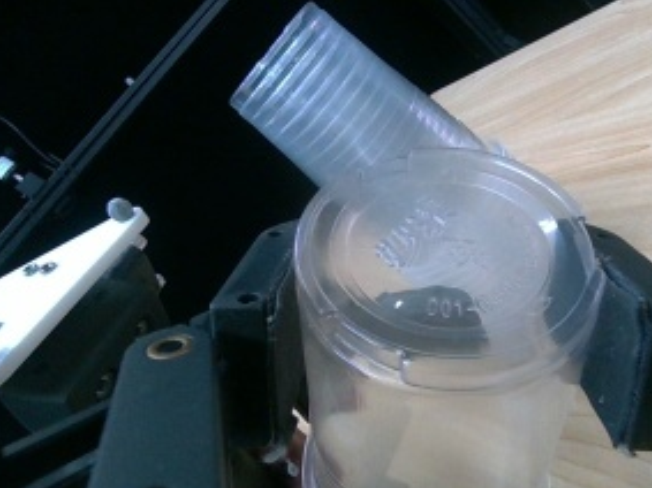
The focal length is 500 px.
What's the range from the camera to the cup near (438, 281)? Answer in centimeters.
8.1 centimetres
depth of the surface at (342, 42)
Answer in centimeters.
18.2 centimetres
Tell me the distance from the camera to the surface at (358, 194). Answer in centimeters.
9.6 centimetres
